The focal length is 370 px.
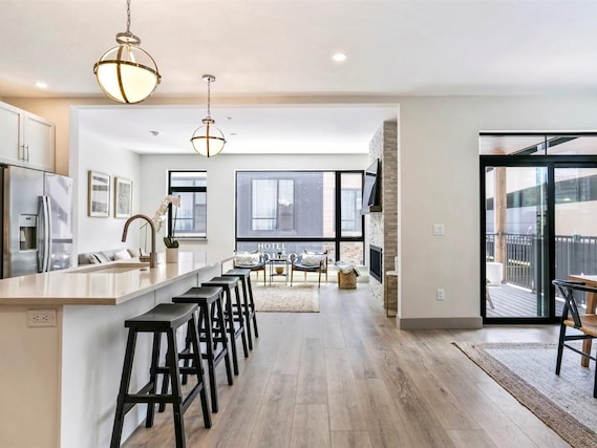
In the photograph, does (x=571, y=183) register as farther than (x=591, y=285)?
Yes

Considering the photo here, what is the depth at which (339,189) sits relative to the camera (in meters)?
8.17

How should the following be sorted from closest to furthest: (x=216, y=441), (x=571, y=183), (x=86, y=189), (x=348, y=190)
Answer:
(x=216, y=441)
(x=571, y=183)
(x=86, y=189)
(x=348, y=190)

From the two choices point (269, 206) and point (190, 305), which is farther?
point (269, 206)

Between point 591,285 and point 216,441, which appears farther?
point 591,285

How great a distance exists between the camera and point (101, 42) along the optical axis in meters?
3.15

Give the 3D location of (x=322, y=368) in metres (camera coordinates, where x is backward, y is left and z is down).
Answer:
(-3.10, -0.21, 1.22)

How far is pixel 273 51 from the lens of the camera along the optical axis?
3.26 metres

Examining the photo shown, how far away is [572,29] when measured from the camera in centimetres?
283

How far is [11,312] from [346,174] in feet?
23.2

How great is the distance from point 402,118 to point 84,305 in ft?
12.4

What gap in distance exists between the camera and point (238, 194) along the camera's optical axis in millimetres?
8357

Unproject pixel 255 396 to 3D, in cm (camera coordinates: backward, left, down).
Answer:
(-262, 30, 123)

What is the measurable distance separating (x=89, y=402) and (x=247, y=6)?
260cm

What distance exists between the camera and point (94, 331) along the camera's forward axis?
6.09 feet

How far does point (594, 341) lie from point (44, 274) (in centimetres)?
489

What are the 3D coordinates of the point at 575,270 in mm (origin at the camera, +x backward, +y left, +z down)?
(-4355, -3358, 559)

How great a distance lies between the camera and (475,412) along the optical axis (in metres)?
2.35

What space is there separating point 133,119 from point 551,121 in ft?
18.1

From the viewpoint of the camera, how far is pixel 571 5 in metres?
2.53

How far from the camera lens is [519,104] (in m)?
4.27

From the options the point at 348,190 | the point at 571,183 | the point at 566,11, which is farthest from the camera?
the point at 348,190

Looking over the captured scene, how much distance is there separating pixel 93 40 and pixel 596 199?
18.4 ft
